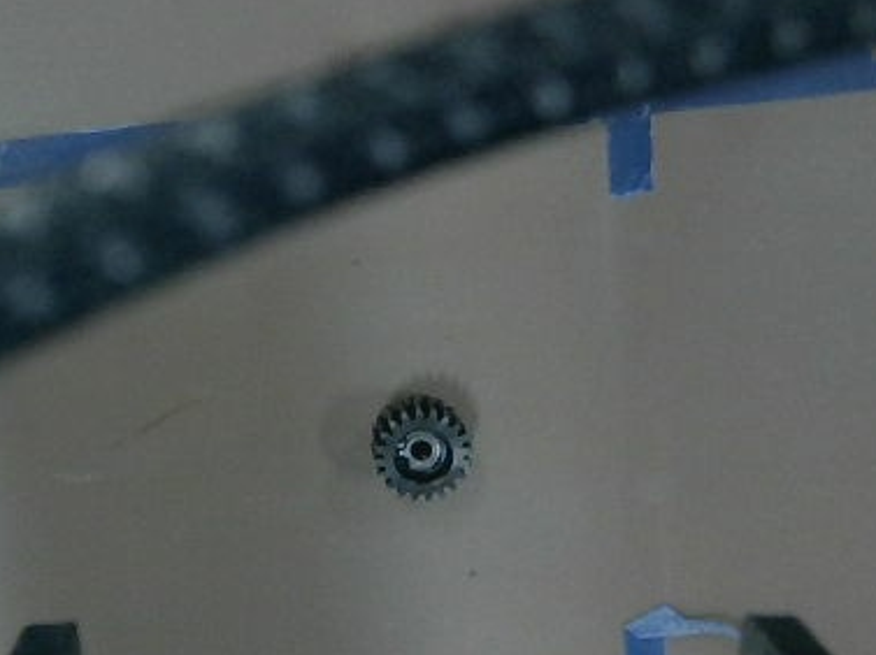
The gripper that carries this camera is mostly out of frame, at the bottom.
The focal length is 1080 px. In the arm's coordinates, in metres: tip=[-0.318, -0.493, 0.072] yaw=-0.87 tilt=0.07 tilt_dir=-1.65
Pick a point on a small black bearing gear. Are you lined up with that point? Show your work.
Small black bearing gear: at (419, 437)
Going straight down, the gripper lands at: (358, 442)
Error right in the image: about 0.013 m
Error up in the image: about 0.003 m
Image right, in the arm's axes = (cos(yaw), sin(yaw)) = (cos(-0.87), sin(-0.87)) = (0.645, -0.764)
Image up, in the arm's axes = (-sin(yaw), cos(yaw)) = (0.764, 0.645)
Move = error right * image right + error up * image up = 0.013 * (0.645, -0.764) + 0.003 * (0.764, 0.645) = (0.011, -0.008) m
Target = tip + move = (-0.318, -0.493) + (0.011, -0.008) = (-0.307, -0.501) m
Length of the move = sqrt(0.011^2 + (-0.008)^2) = 0.014 m
Lined up (within 0.02 m)? 0.014 < 0.02, so yes
